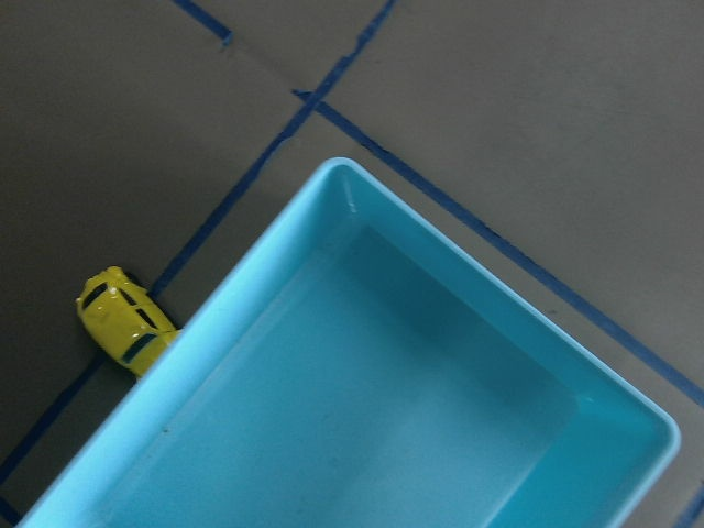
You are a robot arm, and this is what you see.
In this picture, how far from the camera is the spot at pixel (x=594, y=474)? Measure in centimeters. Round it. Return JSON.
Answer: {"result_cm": 31}
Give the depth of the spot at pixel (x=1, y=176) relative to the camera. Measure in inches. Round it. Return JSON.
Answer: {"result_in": 17}
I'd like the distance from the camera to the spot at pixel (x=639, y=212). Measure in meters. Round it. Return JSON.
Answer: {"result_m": 0.39}
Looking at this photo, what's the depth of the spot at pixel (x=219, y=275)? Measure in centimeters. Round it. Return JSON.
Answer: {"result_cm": 40}
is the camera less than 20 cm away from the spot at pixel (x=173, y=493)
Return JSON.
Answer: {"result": false}
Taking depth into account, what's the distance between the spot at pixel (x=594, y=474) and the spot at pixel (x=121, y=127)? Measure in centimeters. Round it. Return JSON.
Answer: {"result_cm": 43}
